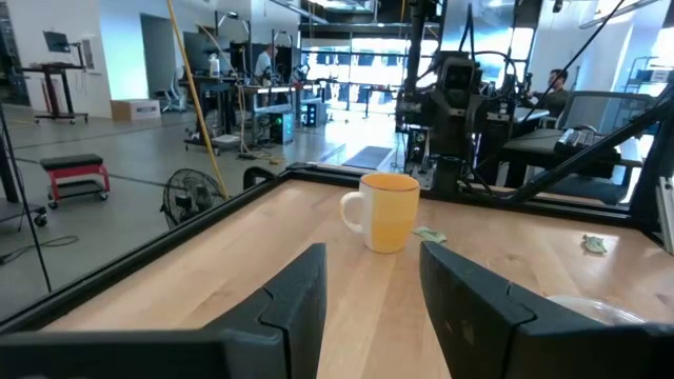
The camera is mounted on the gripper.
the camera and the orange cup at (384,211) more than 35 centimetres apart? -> Yes
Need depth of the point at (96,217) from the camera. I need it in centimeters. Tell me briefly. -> Looks like 264.8 centimetres.
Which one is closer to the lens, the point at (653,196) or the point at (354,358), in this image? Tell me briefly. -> It's the point at (354,358).
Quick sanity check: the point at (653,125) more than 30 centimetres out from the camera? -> Yes
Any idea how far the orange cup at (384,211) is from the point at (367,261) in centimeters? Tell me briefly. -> Somewhere around 7.5 centimetres.
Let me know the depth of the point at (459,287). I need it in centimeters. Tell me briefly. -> Close to 7.7 centimetres.
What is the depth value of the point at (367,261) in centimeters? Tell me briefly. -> Looks like 47.7 centimetres.
